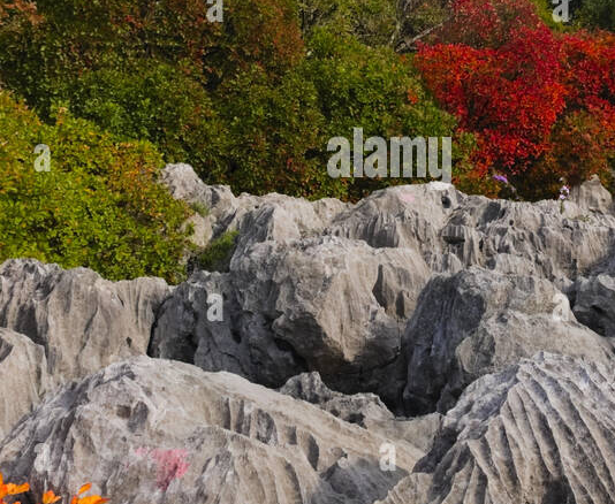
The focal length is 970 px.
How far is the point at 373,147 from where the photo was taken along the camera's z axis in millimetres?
15077

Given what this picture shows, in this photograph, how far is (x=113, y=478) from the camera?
4646 millimetres

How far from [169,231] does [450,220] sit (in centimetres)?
336

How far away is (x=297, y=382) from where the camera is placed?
722cm

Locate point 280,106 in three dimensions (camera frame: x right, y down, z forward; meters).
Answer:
(-0.40, -2.21, 14.70)

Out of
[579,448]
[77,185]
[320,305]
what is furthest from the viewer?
[77,185]

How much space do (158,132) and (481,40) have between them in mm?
7069

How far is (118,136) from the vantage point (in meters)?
13.7

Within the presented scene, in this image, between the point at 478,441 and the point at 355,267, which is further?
the point at 355,267

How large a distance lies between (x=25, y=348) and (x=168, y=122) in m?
7.57

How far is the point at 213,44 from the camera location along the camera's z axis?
599 inches

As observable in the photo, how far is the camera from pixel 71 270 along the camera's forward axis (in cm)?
876

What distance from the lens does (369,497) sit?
4454mm

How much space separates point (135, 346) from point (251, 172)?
20.2ft

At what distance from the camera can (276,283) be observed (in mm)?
8657

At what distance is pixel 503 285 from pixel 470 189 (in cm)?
732

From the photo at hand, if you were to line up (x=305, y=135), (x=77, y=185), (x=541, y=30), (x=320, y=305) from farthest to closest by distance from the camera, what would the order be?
(x=541, y=30)
(x=305, y=135)
(x=77, y=185)
(x=320, y=305)

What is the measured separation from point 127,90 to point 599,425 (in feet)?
37.4

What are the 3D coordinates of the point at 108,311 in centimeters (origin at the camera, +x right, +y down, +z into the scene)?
(-173, 51, 871)

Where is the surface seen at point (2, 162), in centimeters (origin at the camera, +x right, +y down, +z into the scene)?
(-297, -88, 977)

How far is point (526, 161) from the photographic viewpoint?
1628 centimetres

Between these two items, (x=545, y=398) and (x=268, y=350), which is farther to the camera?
(x=268, y=350)

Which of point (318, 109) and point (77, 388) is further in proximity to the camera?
point (318, 109)
